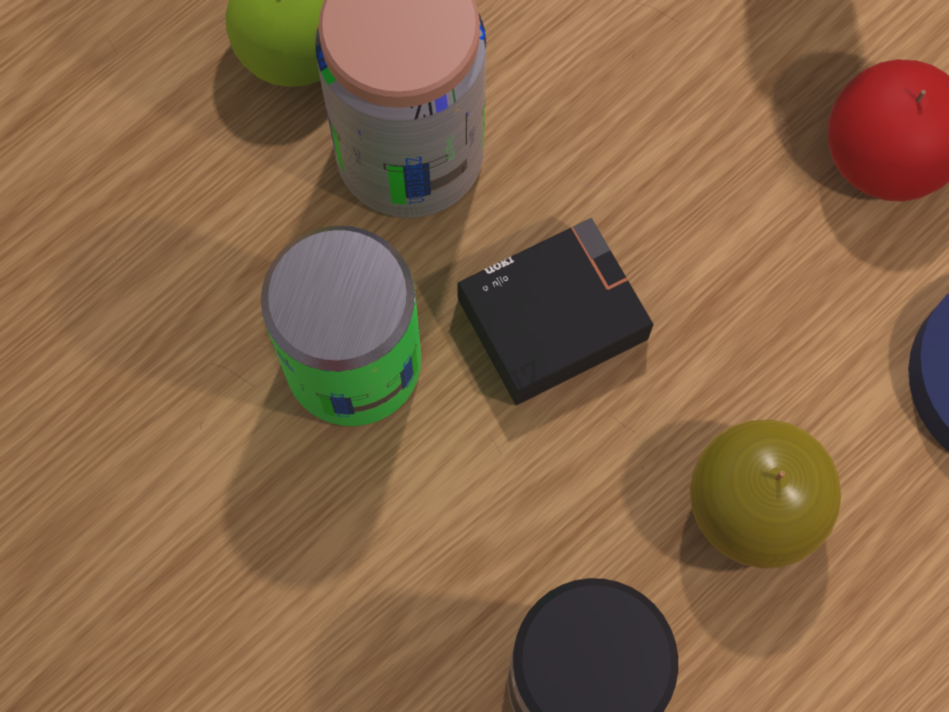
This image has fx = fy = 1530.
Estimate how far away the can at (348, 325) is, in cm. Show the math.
True span ~ 7.0 cm
Edges: (270, 335), (416, 317)
Span in the image = sqrt((416 - 270)**2 + (335 - 317)**2) = 147 px
Depth = focal length * true span / span in the image = 1530 * 7.0 / 147 = 72.9 cm
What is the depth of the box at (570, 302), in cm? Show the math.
True span ~ 8.5 cm
Edges: (483, 345), (625, 275)
Span in the image = sqrt((625 - 483)**2 + (345 - 275)**2) = 158 px
Depth = focal length * true span / span in the image = 1530 * 8.5 / 158 = 82.3 cm
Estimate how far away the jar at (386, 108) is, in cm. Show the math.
True span ~ 8.0 cm
Edges: (326, 108), (484, 108)
Span in the image = 484 - 326 = 158 px
Depth = focal length * true span / span in the image = 1530 * 8.0 / 158 = 77.5 cm
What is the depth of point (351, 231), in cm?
74.2
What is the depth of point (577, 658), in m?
0.68
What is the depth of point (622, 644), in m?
0.68
